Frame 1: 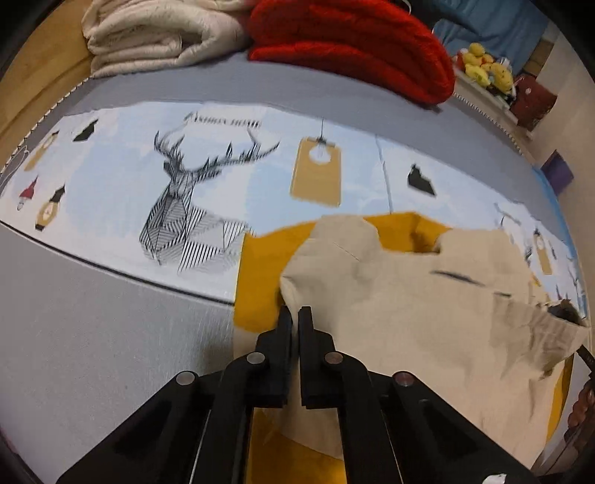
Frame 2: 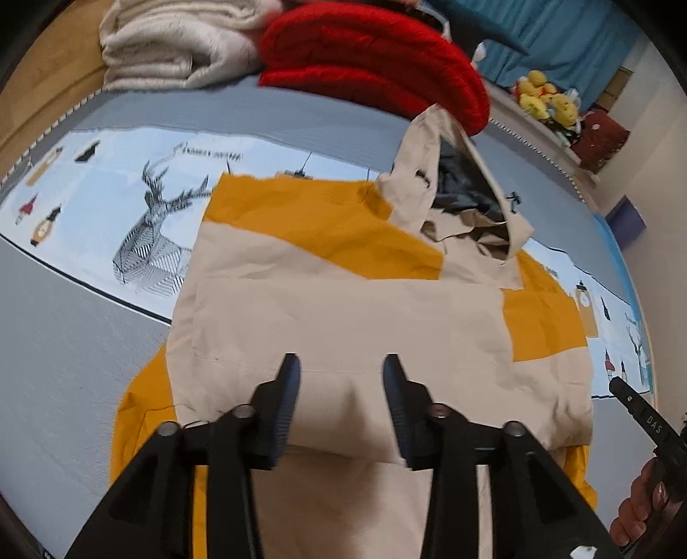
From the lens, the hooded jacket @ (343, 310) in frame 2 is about 9.4 inches away.
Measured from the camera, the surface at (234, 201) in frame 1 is 9.0 inches away.
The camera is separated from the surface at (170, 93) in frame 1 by 12.7 inches.
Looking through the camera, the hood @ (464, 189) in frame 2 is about 14.4 inches away.
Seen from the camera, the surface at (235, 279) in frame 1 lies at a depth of 7.7 inches.
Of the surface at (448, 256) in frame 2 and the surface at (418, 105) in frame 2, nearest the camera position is the surface at (448, 256) in frame 2.
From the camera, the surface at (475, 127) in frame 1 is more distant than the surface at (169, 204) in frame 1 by 13.9 inches.
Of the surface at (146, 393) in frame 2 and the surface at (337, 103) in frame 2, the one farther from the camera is the surface at (337, 103) in frame 2.
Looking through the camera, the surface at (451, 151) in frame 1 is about 15.4 inches away.
